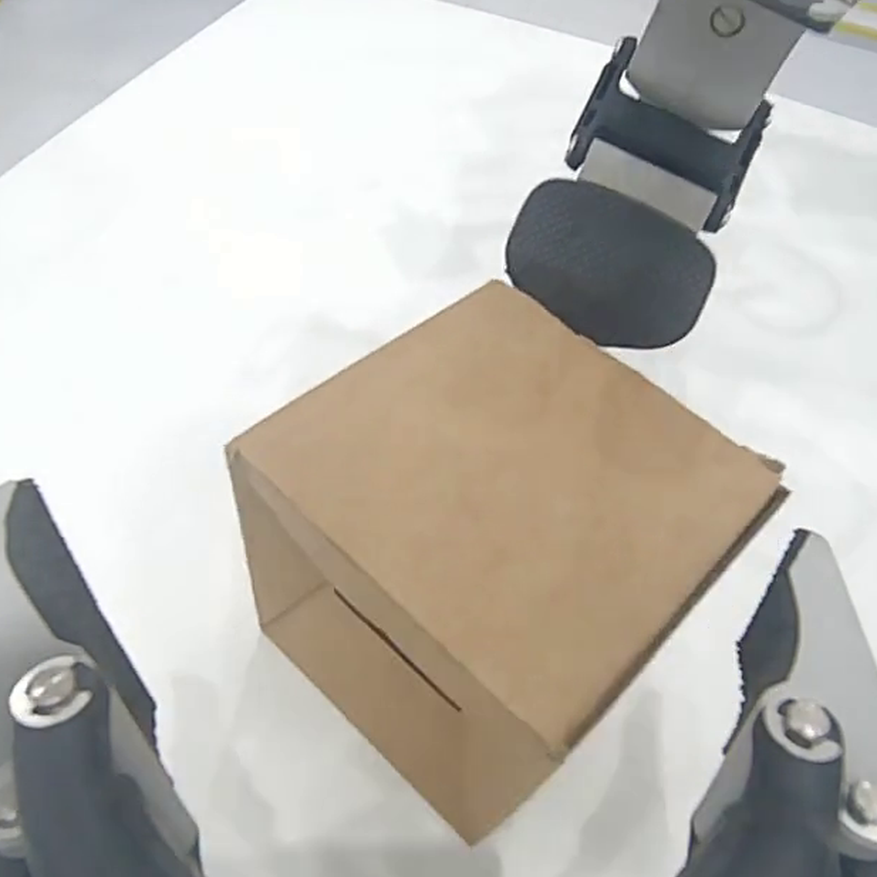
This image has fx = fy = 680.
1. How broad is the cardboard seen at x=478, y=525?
The cardboard seen at x=478, y=525 is roughly 107mm across.
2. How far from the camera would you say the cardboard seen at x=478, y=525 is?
The estimated depth of the cardboard seen at x=478, y=525 from the camera is 121mm.
